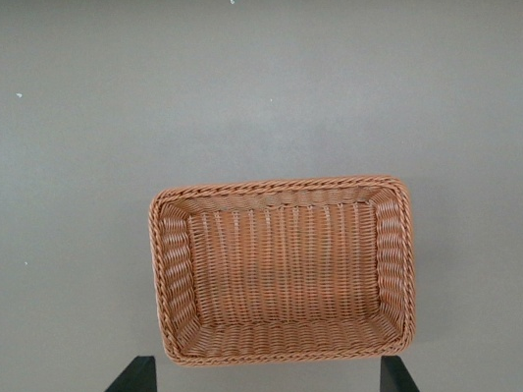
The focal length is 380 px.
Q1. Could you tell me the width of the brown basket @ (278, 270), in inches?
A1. 9.4 inches

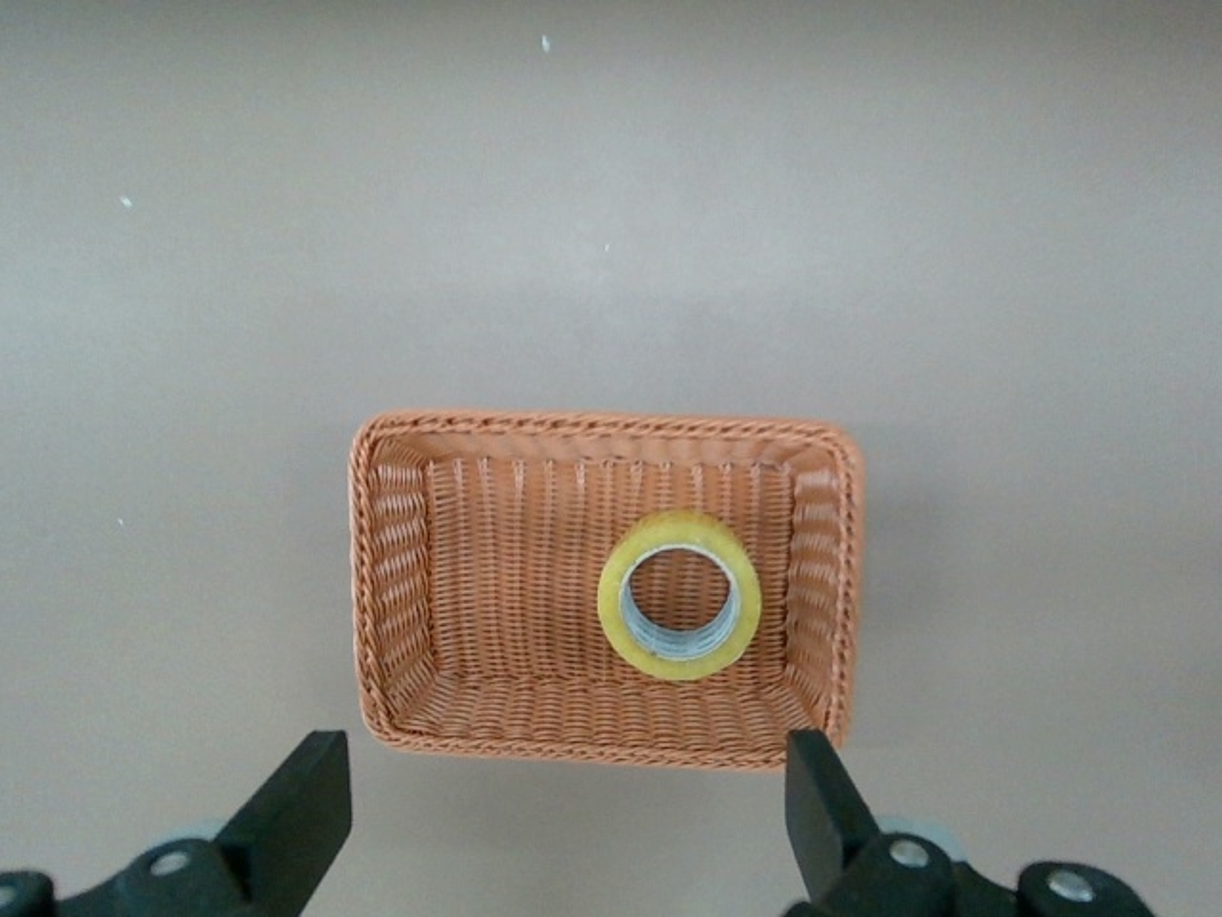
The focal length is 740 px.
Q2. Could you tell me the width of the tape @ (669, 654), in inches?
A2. 4.3 inches

